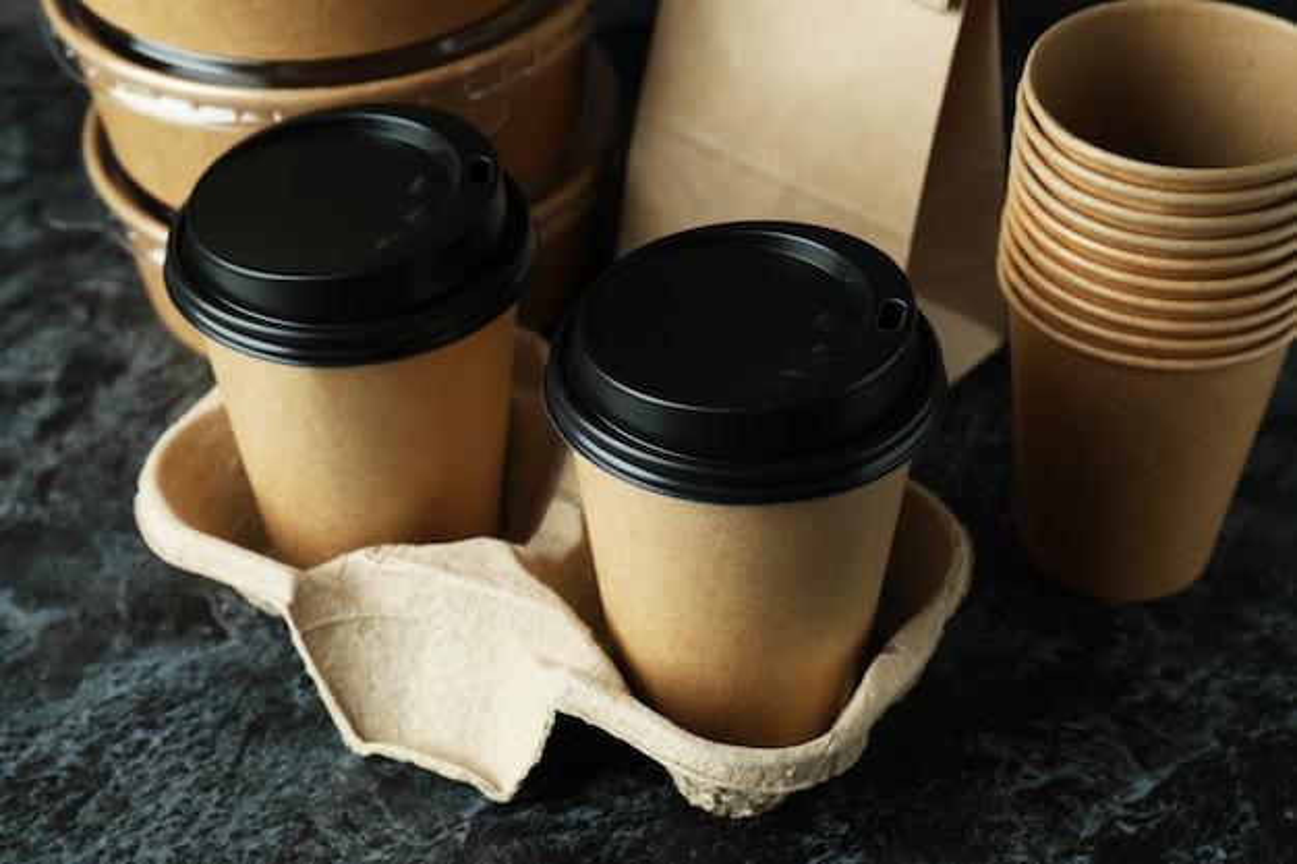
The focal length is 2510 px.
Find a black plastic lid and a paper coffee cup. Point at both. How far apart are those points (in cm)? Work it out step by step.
Black plastic lid: pixel (748, 367), depth ≈ 55.8 cm
Paper coffee cup: pixel (744, 463), depth ≈ 54.6 cm
Gap in the image plane ≈ 2.1 cm
Depth gap = 55.8 − 54.6 = 1.2 cm
Distance = √(gap in the image plane² + depth gap²) = √(2.1² + 1.2²) = 2.4 cm
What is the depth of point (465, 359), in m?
0.620
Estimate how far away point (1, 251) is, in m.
0.830
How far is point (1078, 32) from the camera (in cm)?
62.8
